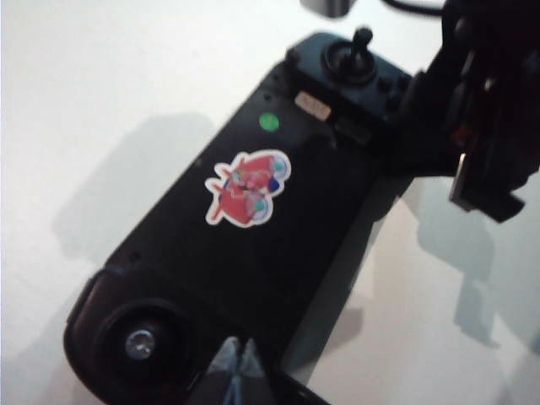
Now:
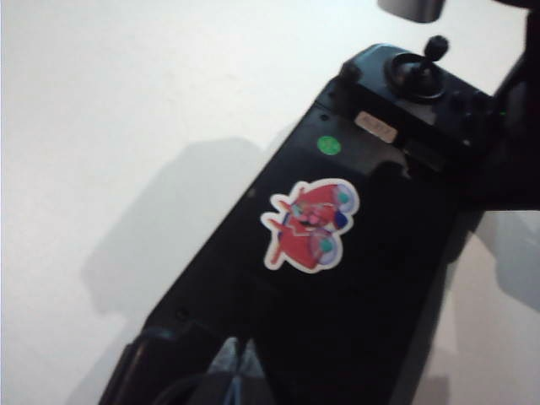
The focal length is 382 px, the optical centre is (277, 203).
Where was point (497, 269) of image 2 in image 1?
[417, 229]
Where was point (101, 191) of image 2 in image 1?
[70, 158]
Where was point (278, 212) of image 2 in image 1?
[220, 178]
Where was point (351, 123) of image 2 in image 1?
[290, 102]
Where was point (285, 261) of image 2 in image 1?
[223, 218]
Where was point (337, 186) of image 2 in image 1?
[273, 157]
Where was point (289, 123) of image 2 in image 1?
[241, 99]
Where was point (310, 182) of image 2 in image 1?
[249, 153]
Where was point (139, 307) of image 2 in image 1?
[102, 255]
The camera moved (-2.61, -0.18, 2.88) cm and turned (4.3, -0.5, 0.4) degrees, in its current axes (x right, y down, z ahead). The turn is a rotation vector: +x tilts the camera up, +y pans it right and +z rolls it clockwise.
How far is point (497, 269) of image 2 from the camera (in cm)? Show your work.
In image 1: (417, 229)
Lens distortion: small
With the camera's turn undone = (417, 229) rotated by (-4.3, 0.5, -0.4) degrees = (422, 257)
Disparity in x = 422 - 497 = -75 px
Pixels from centre = 422 - 277 = 145 px
Depth = (focal length · move right - pixels from centre · move ahead) / disparity = (382 · (-2.61) - 145 · 2.88) / (-75) = (-997.02 - 417.6) / (-75) = -1414.62 / (-75) = 18.9 cm
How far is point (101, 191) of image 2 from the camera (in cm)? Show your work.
In image 1: (70, 158)
Lens distortion: small
With the camera's turn undone = (70, 158) rotated by (-4.3, 0.5, -0.4) degrees = (75, 188)
Disparity in x = 75 - 101 = -26 px
Pixels from centre = 75 - 277 = -202 px
Depth = (focal length · move right - pixels from centre · move ahead) / disparity = (382 · (-2.61) - (-202) · 2.88) / (-26) = (-997.02 - (-581.76)) / (-26) = -415.26 / (-26) = 16.0 cm
